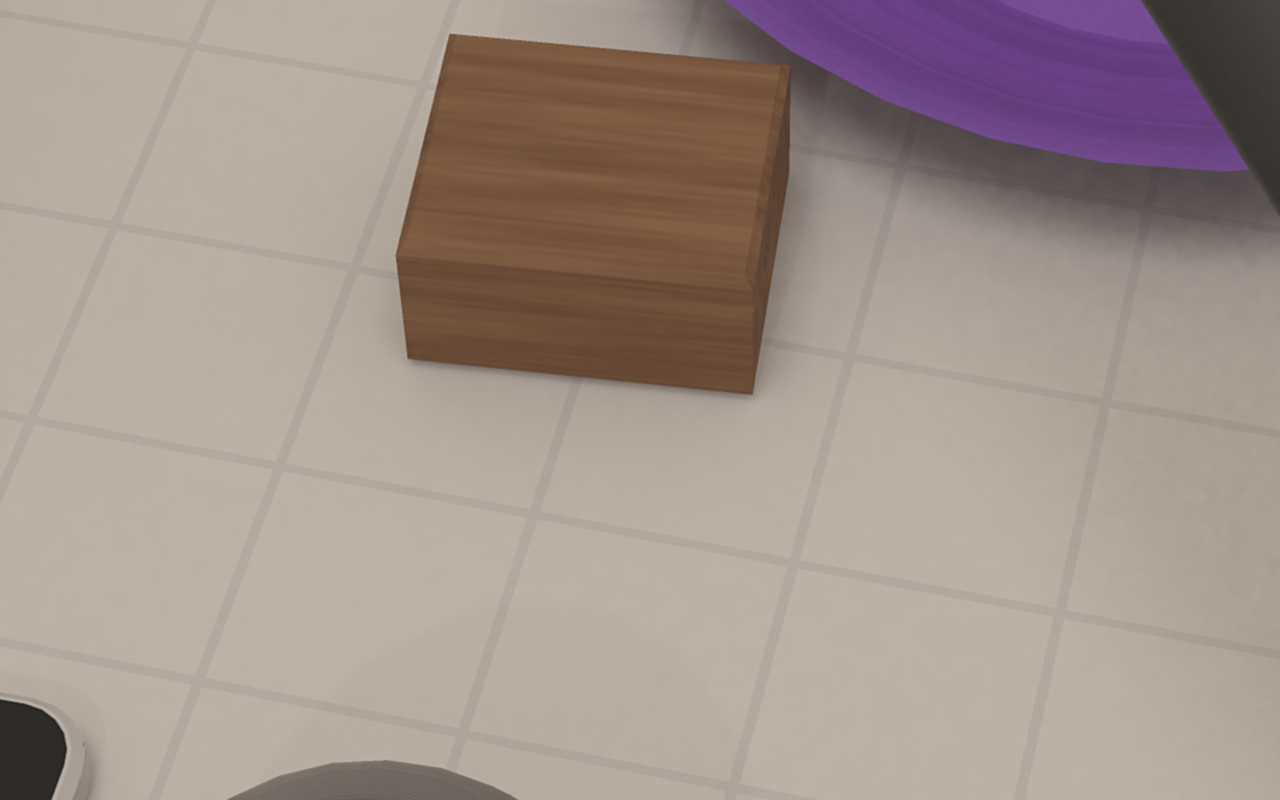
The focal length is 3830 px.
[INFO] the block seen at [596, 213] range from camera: 51.6 centimeters
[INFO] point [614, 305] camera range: 51.6 centimeters
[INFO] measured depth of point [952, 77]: 54.1 centimeters
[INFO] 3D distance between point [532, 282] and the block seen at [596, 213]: 1.3 centimeters
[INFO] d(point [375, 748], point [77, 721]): 3.9 centimeters
